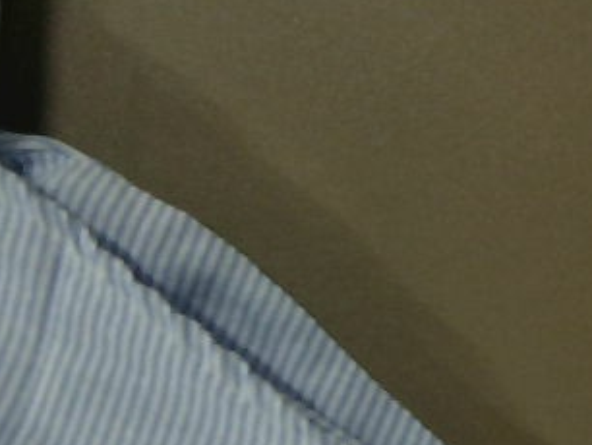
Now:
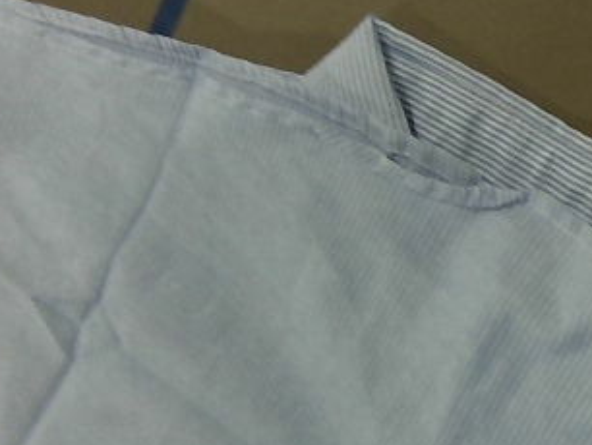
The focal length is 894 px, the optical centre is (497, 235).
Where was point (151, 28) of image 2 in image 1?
out of view
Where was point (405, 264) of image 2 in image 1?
out of view
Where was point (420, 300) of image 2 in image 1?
out of view
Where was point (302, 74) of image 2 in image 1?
out of view
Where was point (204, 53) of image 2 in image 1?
out of view
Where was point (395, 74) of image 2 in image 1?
out of view
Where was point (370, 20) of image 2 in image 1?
out of view
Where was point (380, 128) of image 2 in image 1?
out of view
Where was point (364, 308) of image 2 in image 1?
out of view
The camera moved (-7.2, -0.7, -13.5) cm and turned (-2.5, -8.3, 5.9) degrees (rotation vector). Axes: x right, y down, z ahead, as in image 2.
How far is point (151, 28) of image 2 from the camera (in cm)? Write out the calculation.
Match in image 1: out of view, so can't triangulate
Depth ≈ 34.0 cm
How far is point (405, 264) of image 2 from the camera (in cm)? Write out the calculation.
Match in image 1: out of view, so can't triangulate
Depth ≈ 31.9 cm
